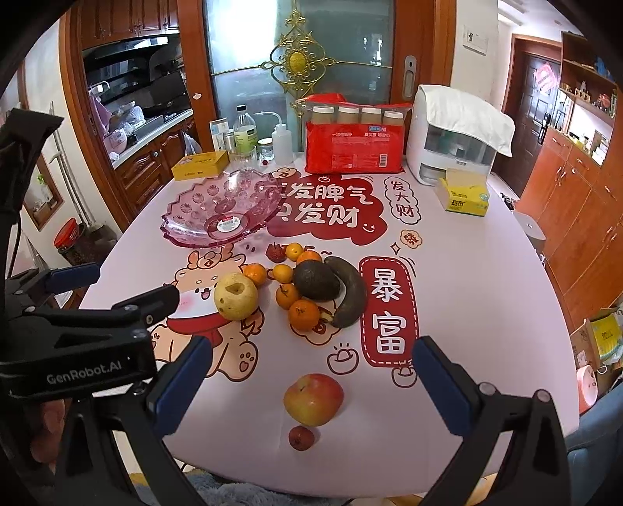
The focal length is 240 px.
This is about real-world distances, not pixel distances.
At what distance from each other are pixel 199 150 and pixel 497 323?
2.212 meters

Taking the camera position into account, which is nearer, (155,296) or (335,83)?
(155,296)

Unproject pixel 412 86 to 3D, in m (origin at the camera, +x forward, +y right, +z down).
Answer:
(0.535, 0.315, -0.570)

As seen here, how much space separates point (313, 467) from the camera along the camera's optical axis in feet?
0.714

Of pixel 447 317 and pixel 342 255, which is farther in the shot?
pixel 342 255

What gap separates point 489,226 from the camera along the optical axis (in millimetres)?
498

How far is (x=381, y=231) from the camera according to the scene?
1.583 ft

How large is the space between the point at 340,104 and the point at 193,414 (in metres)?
0.721

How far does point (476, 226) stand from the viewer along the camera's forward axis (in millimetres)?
498

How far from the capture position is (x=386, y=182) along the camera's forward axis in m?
0.615

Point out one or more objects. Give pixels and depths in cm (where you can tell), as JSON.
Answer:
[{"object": "pink glass bowl", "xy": [195, 210]}, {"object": "darkened banana", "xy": [351, 296], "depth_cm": 35.0}, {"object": "red-yellow apple", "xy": [314, 405], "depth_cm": 22.6}, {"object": "avocado", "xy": [315, 281], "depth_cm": 33.9}, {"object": "small red fruit", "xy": [301, 437], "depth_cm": 22.7}, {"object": "yellow box", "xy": [199, 166], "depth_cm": 64.5}]

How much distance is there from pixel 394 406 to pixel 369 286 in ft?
0.655

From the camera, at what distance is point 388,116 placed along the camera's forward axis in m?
0.532

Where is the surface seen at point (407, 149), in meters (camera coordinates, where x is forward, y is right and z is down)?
(0.621, 0.291, -0.361)

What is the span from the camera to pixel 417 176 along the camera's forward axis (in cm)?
59.9

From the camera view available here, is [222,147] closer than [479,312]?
No

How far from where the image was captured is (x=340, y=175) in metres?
0.637

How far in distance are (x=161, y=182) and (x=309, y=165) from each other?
142.0cm
